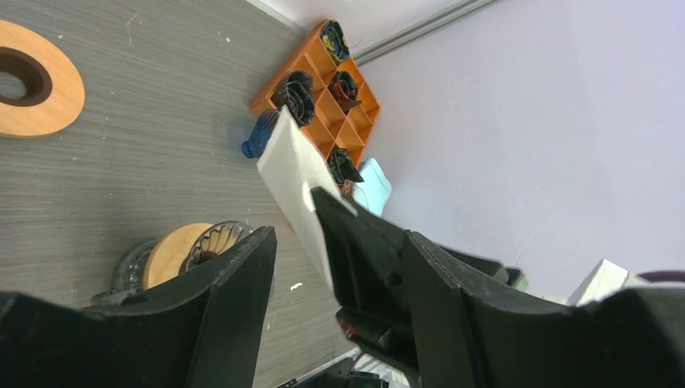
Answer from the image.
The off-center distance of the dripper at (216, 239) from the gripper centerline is 13cm to the left.
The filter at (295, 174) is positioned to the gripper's left.
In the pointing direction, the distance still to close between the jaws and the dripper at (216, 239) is 12cm.
